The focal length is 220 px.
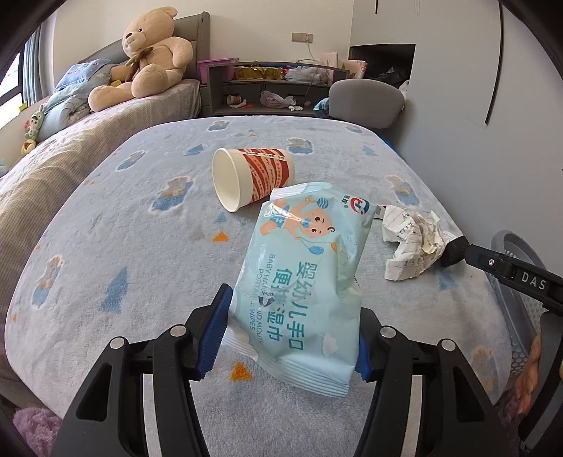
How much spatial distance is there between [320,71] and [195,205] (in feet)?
5.007

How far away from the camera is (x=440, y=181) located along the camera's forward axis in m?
0.620

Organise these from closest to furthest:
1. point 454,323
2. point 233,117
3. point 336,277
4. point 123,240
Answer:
point 336,277
point 454,323
point 123,240
point 233,117

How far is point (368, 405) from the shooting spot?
0.363 ft

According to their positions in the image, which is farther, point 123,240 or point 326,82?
point 326,82

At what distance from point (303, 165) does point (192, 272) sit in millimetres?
239

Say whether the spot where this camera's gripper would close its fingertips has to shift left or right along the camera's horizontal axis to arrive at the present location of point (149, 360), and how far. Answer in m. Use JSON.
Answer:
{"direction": "left", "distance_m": 0.050}

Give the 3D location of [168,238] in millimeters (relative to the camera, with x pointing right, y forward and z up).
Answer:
(-122, 208, 2)

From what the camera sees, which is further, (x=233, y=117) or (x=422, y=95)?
(x=422, y=95)

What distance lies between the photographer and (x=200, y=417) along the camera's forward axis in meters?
0.101

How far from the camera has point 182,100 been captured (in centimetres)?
96.7

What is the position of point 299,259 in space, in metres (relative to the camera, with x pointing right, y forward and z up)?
(0.007, 0.092, -0.008)

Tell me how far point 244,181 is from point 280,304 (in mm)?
146

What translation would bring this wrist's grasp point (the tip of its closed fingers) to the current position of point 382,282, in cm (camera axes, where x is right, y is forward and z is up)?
(9.4, 5.5, -0.5)

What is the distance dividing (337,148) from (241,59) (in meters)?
1.631

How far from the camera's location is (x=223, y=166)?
219mm

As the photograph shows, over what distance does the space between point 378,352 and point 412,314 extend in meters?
0.127

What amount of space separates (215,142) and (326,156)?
0.216m

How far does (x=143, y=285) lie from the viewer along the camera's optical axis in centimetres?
16.8

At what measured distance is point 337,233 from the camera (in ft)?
0.313

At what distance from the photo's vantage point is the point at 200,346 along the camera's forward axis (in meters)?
0.069

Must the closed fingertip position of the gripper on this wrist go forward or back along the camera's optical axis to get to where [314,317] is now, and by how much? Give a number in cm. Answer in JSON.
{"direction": "back", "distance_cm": 4.8}

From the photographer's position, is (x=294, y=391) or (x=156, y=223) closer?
(x=294, y=391)

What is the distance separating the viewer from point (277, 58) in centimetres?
128.4

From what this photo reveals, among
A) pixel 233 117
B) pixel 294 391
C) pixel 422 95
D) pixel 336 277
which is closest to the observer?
pixel 336 277

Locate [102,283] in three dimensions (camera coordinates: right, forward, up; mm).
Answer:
(-184, 161, -44)

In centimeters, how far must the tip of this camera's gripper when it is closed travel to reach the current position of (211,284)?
7.6
